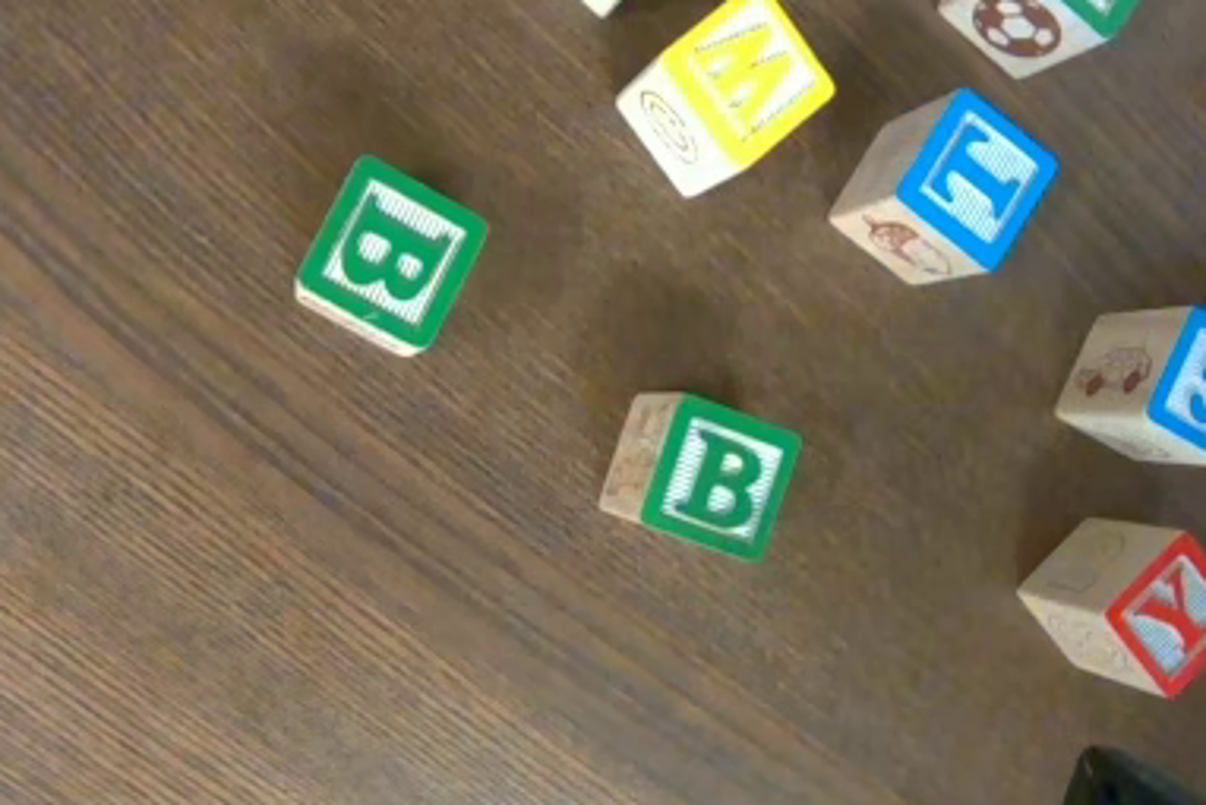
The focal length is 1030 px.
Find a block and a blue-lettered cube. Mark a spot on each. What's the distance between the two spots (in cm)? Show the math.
Block: at (734, 86), depth ≈ 21.6 cm
Blue-lettered cube: at (1169, 389), depth ≈ 23.8 cm
Difference across the image ≈ 12.4 cm
Depth difference = 23.8 − 21.6 = 2.2 cm
Distance = √(difference across the image² + depth difference²) = √(12.4² + 2.2²) = 12.6 cm
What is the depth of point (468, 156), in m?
0.238
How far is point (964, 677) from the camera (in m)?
0.268
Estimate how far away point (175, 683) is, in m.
0.233
